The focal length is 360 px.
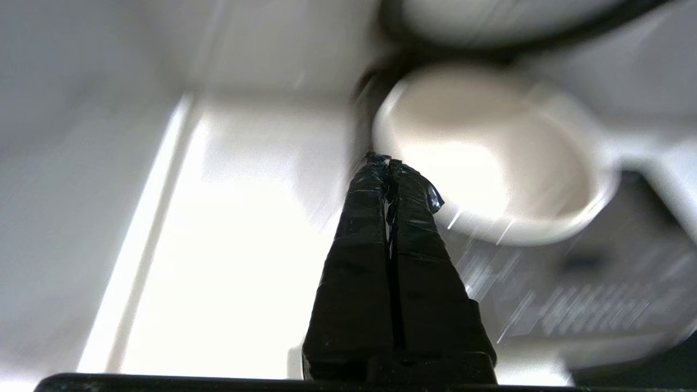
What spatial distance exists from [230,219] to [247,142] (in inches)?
5.84

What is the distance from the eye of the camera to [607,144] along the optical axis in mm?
673

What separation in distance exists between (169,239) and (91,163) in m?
0.145

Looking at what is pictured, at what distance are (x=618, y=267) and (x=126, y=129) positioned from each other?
0.504 m

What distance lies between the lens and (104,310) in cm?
35.2

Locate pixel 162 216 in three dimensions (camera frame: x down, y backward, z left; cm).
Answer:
(2.0, -46.6, 25.0)

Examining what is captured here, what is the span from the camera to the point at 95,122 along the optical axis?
1.156ft

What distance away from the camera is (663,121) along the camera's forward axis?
666 mm

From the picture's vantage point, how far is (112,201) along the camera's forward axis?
14.82 inches

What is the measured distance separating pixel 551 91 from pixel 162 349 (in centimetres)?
66.9

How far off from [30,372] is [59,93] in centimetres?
22.5

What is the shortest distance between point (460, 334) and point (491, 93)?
437 millimetres

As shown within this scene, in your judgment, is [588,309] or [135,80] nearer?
[588,309]

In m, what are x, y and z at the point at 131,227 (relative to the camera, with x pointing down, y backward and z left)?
(0.031, -0.410, 0.257)

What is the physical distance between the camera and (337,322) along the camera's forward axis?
0.236ft

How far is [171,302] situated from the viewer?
0.411 meters

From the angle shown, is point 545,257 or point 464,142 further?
point 464,142

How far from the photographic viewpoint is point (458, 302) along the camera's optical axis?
76 mm

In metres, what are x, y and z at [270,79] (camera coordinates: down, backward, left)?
(-0.186, -0.540, 0.124)

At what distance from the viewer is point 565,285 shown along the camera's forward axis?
0.255m

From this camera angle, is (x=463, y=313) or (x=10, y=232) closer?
(x=463, y=313)

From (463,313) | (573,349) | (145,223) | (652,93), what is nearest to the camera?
(463,313)

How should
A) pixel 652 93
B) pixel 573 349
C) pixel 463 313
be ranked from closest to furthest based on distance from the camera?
pixel 463 313
pixel 573 349
pixel 652 93
